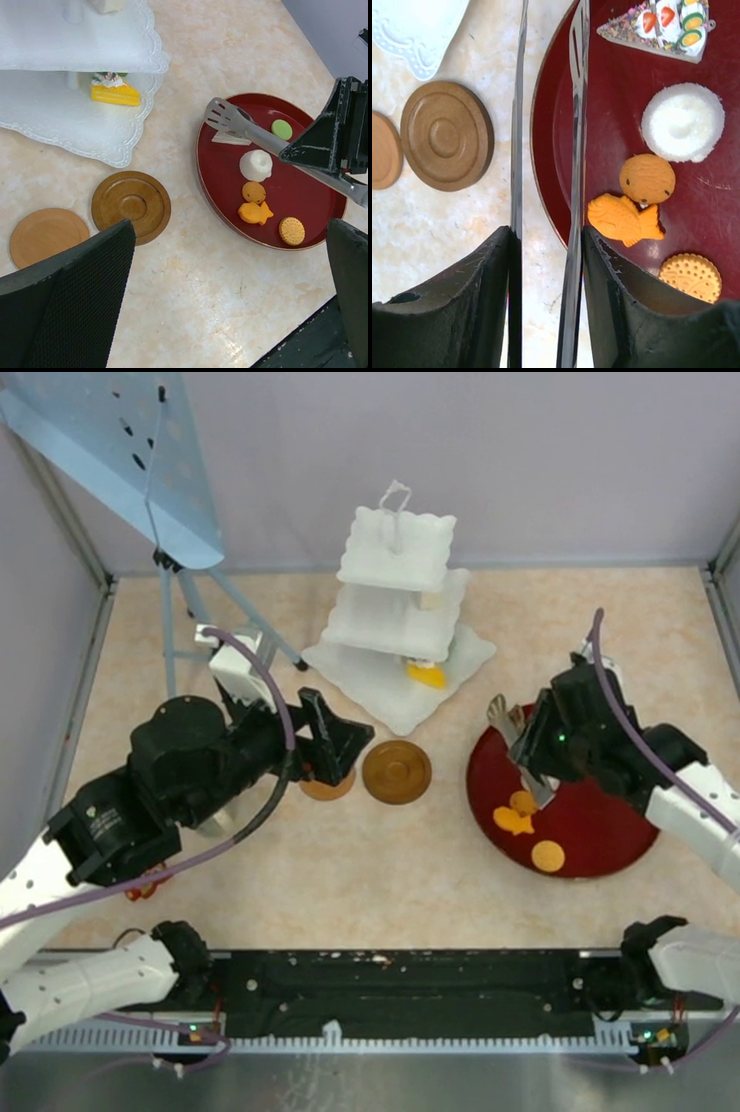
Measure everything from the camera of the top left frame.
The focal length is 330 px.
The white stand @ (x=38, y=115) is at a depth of 466 mm.
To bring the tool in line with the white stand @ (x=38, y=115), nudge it left.
